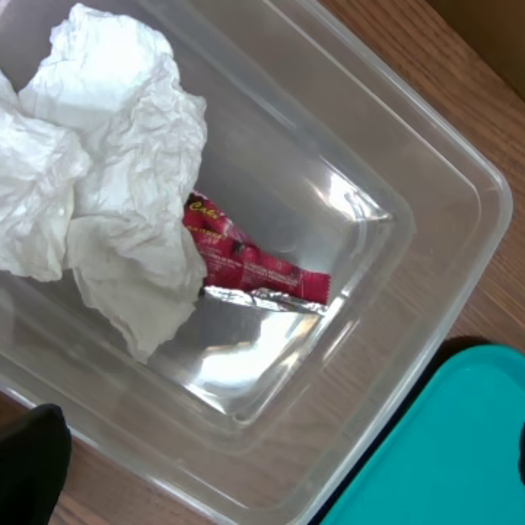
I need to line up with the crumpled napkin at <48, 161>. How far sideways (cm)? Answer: left: 11.9 centimetres
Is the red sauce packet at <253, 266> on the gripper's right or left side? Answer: left
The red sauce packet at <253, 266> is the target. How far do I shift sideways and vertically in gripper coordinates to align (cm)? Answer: left: 2.3 centimetres and down: 4.1 centimetres
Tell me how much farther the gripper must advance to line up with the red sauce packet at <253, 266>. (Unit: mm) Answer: 158 millimetres
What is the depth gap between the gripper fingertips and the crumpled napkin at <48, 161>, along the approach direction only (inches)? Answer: 6.1 inches
